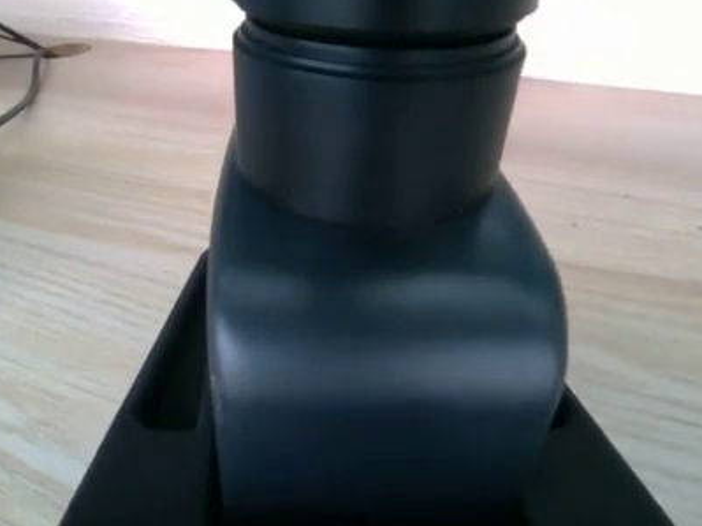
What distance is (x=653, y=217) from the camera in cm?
26.7

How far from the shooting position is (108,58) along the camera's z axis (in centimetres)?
48.1

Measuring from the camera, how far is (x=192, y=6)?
481 millimetres

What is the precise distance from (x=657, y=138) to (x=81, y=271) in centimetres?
30.0

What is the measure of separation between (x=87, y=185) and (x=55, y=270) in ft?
0.25

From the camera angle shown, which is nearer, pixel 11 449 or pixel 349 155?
pixel 349 155

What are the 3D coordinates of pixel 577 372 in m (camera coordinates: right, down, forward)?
(0.072, 0.035, 0.194)

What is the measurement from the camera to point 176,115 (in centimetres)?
37.2

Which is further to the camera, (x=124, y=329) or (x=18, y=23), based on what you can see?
(x=18, y=23)

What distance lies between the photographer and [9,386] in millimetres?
183

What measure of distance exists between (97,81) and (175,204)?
21.8 cm

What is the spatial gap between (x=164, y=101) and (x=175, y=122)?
0.04 m

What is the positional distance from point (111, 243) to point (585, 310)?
194 millimetres

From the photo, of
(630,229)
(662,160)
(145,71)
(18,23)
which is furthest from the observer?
(18,23)

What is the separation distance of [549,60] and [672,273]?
0.21m

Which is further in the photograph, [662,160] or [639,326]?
[662,160]

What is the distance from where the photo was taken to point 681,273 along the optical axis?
236 millimetres

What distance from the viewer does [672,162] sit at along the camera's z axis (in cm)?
30.8

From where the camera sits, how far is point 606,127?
1.120 feet

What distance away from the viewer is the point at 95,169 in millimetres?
308

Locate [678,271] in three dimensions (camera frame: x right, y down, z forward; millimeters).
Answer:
(125, 4, 237)

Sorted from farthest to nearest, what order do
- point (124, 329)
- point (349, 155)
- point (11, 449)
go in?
point (124, 329)
point (11, 449)
point (349, 155)

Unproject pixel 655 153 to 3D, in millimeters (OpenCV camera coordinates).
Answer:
(154, -55, 315)
